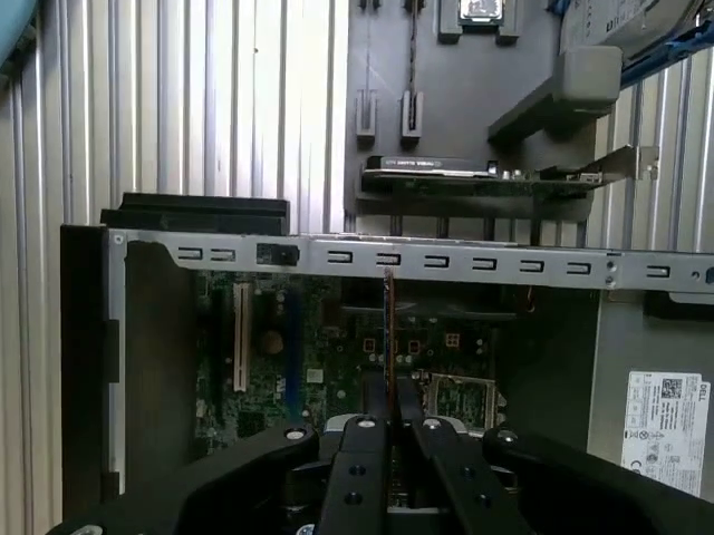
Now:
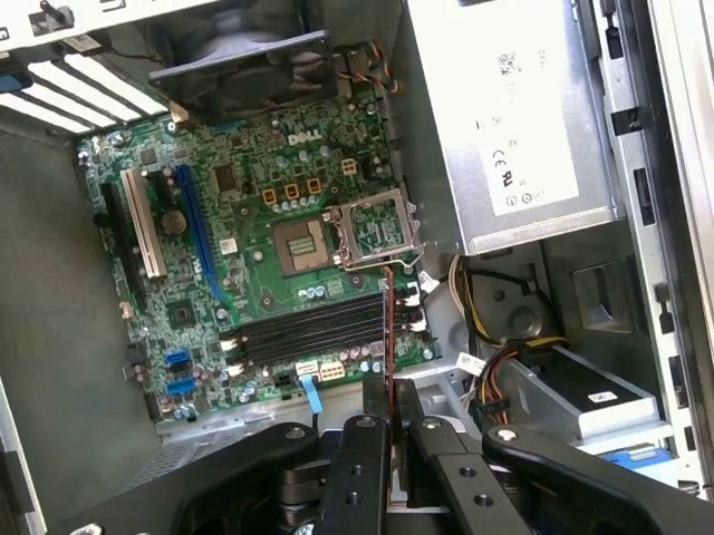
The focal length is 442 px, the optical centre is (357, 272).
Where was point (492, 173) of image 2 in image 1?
hidden
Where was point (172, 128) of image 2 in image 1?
hidden
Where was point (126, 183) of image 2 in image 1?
[239, 297]
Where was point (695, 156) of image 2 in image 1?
out of view
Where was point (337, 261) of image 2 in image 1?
hidden
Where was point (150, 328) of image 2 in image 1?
[217, 430]
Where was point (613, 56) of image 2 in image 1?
out of view
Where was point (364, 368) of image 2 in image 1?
hidden
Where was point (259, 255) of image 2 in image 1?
[342, 394]
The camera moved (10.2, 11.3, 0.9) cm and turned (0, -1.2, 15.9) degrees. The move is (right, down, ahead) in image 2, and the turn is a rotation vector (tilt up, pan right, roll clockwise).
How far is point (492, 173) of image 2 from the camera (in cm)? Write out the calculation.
Match in image 1: hidden, so can't triangulate
Depth by eye ≈ 21.4 cm
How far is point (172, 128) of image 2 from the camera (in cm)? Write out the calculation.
Match in image 1: hidden, so can't triangulate
Depth by eye ≈ 34.9 cm
